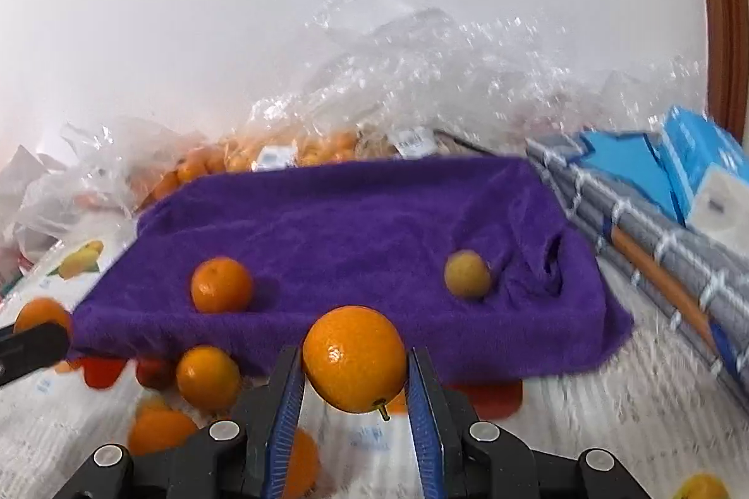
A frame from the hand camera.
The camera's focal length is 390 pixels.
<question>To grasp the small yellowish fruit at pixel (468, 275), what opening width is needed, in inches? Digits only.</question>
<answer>1.1</answer>
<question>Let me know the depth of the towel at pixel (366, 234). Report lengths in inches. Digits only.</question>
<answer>12.1</answer>
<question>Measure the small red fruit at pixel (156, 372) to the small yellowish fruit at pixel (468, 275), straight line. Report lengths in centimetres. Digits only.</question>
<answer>19.2</answer>
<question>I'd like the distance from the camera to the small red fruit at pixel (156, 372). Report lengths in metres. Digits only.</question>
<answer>0.202</answer>
